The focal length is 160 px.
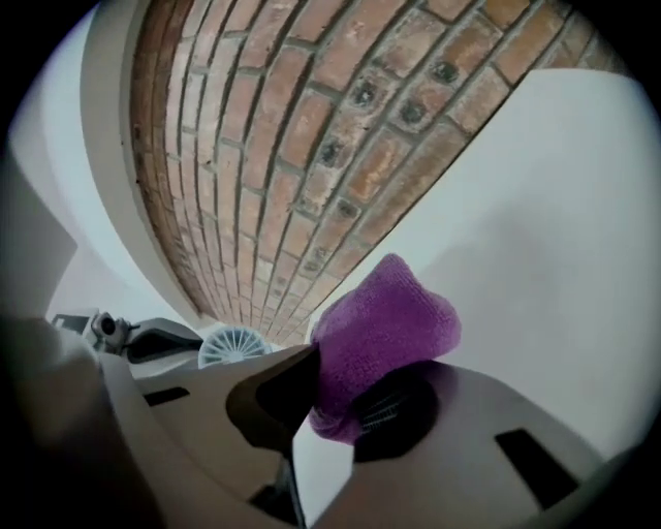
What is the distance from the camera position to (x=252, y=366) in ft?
0.202

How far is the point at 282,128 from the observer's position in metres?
0.179

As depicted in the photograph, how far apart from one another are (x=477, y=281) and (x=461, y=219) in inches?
3.02

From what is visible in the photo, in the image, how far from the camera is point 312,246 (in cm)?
33.9

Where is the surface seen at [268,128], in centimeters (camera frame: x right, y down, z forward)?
(-10.3, -21.2, 17.9)

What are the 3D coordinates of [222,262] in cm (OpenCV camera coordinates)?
(-37.6, -1.6, 45.2)

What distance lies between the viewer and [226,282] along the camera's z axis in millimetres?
545

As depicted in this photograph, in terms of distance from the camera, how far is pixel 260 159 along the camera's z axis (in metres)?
0.216

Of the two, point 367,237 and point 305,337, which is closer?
point 367,237

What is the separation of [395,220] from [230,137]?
1.058ft

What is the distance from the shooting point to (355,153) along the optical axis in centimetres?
19.5

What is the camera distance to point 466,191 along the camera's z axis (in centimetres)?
14.3

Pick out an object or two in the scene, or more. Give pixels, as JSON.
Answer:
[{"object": "purple cloth", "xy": [387, 332]}]

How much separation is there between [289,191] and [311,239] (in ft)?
0.351

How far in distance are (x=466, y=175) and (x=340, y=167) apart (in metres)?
0.177

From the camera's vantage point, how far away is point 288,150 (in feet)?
0.665

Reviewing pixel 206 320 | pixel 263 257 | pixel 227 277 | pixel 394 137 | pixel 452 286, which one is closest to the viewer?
pixel 452 286

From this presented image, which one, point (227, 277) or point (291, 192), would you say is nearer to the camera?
point (291, 192)
